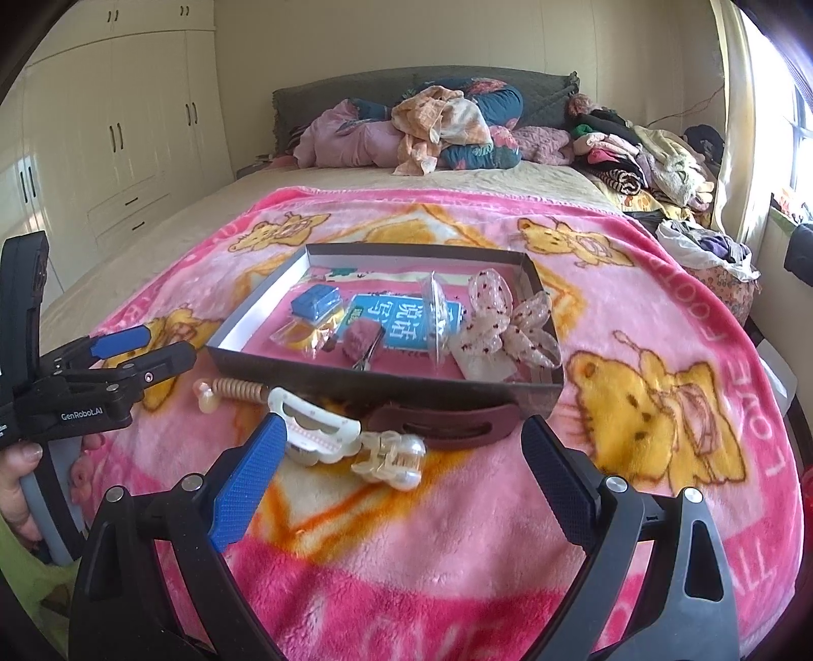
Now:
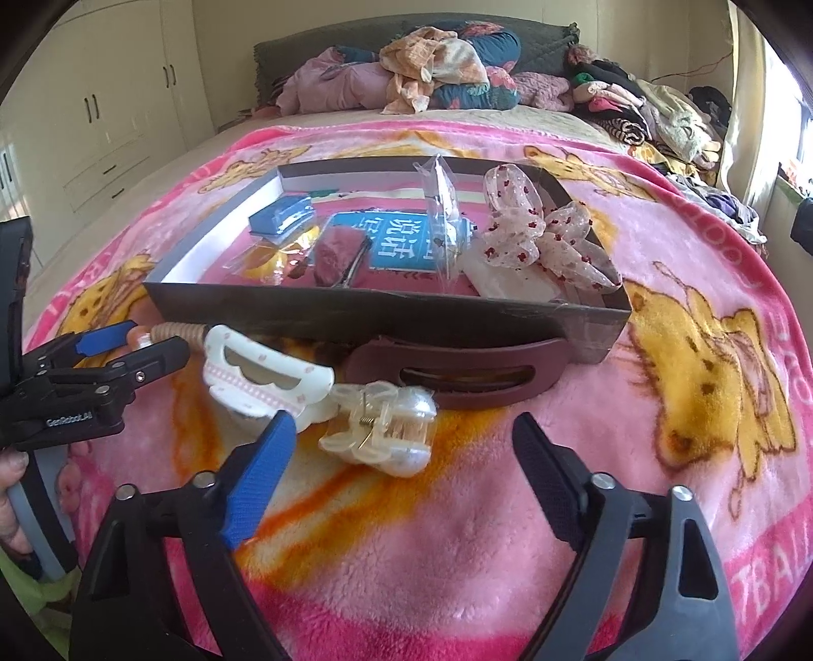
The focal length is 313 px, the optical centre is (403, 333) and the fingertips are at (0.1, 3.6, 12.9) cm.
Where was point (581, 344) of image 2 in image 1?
[528, 407]
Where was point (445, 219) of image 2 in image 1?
[437, 320]
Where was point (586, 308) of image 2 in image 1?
[528, 385]
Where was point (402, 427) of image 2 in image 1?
[403, 459]
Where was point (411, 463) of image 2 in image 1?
[408, 481]
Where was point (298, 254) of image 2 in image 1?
[329, 332]
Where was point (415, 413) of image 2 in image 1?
[411, 450]
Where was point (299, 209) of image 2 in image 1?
[330, 298]
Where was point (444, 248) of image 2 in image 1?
[436, 339]
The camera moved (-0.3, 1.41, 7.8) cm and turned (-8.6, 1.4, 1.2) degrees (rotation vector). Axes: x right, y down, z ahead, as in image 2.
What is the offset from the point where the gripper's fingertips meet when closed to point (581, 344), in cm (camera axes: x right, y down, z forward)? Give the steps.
In image 1: (528, 407)
Lens distortion: too large to triangulate
Depth by eye: about 13.7 cm
Right of the camera: about 8.8 cm
Down from the camera: about 0.5 cm
Offset = (right, down, depth) - fingertips = (8.8, 0.5, 13.7) - (0.1, 3.6, 12.9) = (8.7, -3.1, 0.8) cm
Is that point where the fingertips would close? no
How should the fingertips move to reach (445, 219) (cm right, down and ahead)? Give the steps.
In image 1: (437, 320)
Lens distortion: too large to triangulate
Depth by eye: about 15.4 cm
Right of the camera: about 2.2 cm
Down from the camera: about -5.9 cm
Offset = (right, down, depth) - fingertips = (2.2, -5.9, 15.4) - (0.1, 3.6, 12.9) = (2.1, -9.5, 2.5) cm
Is that point where the fingertips would close? no
